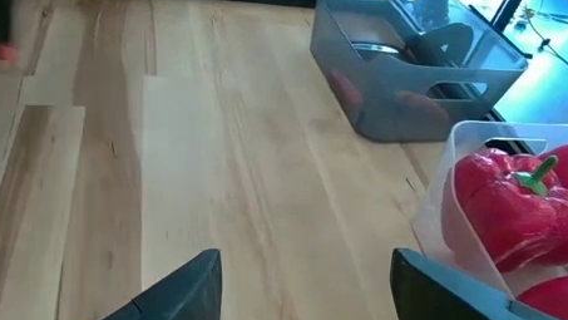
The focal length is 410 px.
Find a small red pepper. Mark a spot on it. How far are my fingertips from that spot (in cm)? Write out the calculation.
Where the fingertips would meet: at (314, 266), depth ≈ 10.9 cm
Small red pepper: at (525, 213), depth ≈ 21.3 cm
Ahead = object depth − fingertip depth = 21.3 − 10.9 = 10.4 cm
Right of the fingertips ≈ 12.1 cm
Down from the fingertips ≈ -1.0 cm
Straight-line distance = √(ahead² + right² + down²) = √(10.4² + 12.1² + (-1.0)²) = 16.0 cm
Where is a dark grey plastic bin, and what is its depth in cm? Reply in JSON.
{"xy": [391, 62], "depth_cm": 30.9}
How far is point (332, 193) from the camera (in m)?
0.312
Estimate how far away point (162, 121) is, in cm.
33.0
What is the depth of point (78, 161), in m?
0.285
